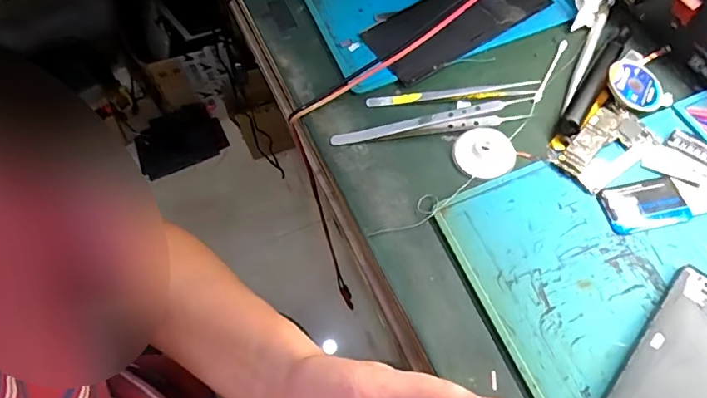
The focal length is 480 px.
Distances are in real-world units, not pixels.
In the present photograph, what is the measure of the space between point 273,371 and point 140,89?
118.6 centimetres

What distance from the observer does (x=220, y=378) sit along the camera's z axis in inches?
11.76

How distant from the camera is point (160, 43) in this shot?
1.308 metres

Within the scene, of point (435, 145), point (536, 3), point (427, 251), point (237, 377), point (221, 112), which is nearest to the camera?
point (237, 377)

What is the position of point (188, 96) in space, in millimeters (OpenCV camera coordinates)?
(-434, -270, 1267)

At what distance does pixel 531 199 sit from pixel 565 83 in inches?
4.32

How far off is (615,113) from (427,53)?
0.157 m

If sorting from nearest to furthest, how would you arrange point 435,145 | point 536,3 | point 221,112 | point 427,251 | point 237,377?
point 237,377 → point 427,251 → point 435,145 → point 536,3 → point 221,112

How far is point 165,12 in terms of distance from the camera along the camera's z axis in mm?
1223

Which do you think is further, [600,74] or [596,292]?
[600,74]

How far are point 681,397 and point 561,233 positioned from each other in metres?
0.112

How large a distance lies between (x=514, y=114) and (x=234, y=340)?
255 millimetres

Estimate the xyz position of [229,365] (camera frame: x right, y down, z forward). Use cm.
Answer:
(-7.4, 10.0, 29.5)

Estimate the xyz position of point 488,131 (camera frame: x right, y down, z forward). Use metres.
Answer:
(0.103, -0.051, 0.359)

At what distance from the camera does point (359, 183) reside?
35.1cm

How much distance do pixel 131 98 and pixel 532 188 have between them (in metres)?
1.223

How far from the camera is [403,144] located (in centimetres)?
36.4

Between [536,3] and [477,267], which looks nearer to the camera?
[477,267]

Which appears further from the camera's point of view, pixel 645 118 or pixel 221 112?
pixel 221 112

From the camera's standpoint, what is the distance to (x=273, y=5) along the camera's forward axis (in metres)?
0.430

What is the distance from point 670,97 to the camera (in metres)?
0.363

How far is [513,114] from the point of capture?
36.0 centimetres

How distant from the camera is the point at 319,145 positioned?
0.371 m
